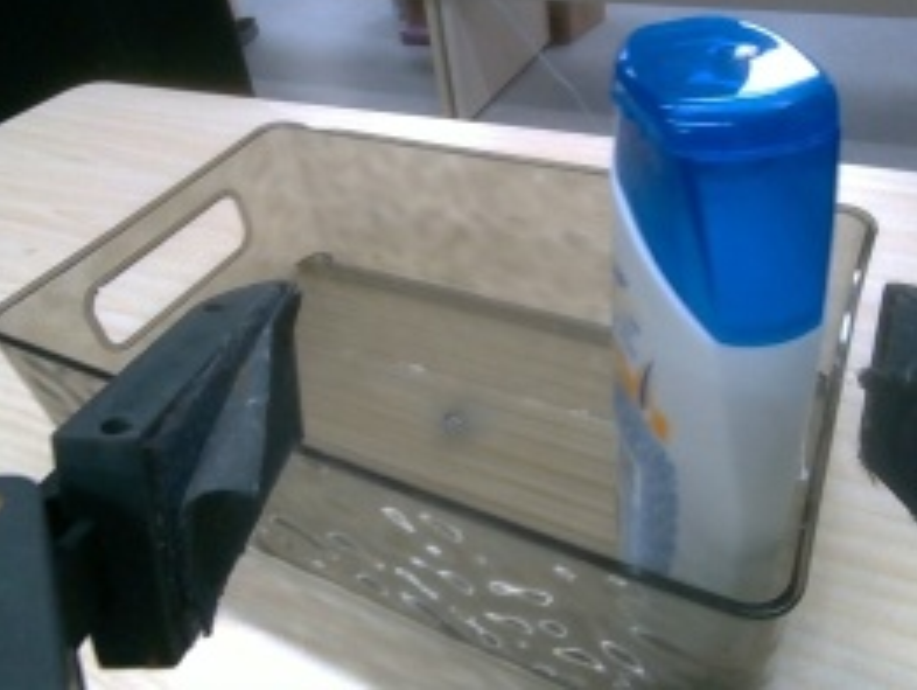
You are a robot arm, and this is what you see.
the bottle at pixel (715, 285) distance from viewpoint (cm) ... 12.3
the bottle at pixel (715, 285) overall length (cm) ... 11.5
